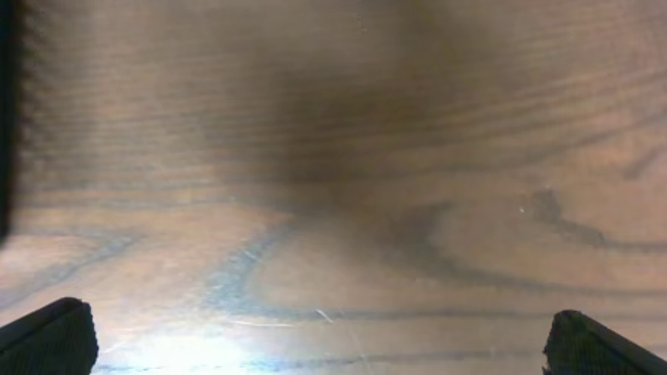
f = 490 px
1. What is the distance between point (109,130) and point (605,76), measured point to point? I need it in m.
~0.272 meters
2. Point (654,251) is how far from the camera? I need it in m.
~0.261 meters
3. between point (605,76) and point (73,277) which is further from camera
point (605,76)
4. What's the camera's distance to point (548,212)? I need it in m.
~0.259 meters
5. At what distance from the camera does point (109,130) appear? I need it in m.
~0.247 meters
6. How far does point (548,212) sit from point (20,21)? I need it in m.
~0.301 meters
